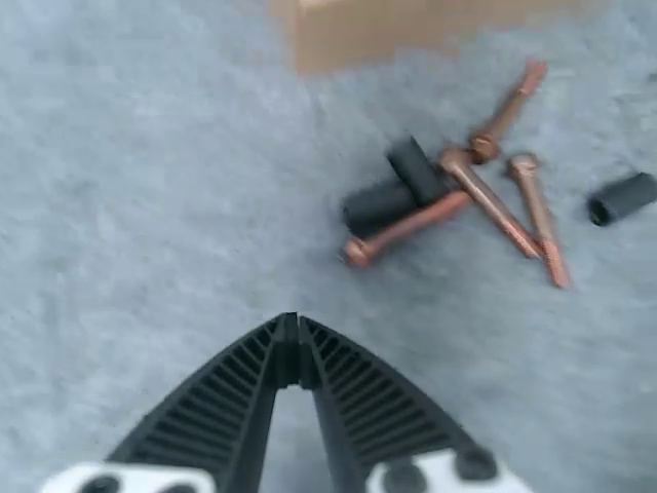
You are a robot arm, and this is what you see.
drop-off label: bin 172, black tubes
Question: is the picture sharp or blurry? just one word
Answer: blurry

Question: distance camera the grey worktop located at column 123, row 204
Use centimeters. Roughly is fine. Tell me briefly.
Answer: Roughly 24 cm from the viewpoint.

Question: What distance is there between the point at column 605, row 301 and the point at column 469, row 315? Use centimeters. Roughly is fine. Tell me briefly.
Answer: About 8 cm.

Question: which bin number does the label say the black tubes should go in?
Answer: the label says they go in bin 172.

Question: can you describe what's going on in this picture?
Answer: a two-fingered black gripper is pointing at a grey, mottled surface. ahead of it are four copper-coloured bolts and a few short black tubes, mostly bunched together with one tube off to the right. part of a plain brown object shows at the top edge.

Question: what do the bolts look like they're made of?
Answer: copper-coloured metal

